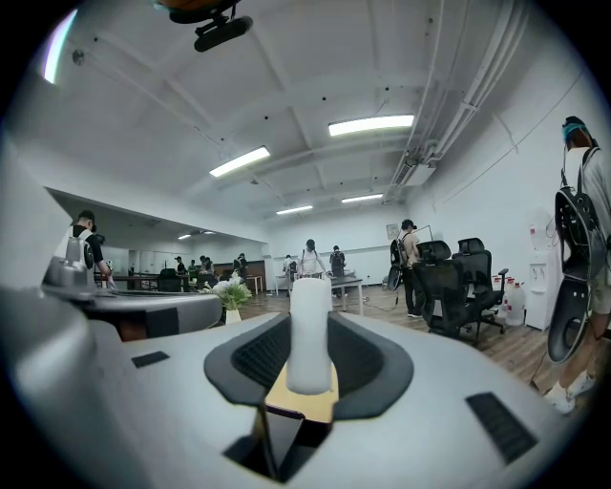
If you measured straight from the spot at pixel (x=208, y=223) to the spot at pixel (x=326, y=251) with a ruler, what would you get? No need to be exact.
About 2.6 m.

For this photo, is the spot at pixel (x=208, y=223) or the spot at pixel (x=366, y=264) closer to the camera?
The spot at pixel (x=208, y=223).

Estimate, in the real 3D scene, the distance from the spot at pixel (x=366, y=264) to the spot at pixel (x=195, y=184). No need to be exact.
About 3.8 m.

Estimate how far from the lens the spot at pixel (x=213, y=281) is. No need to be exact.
About 1.8 m.

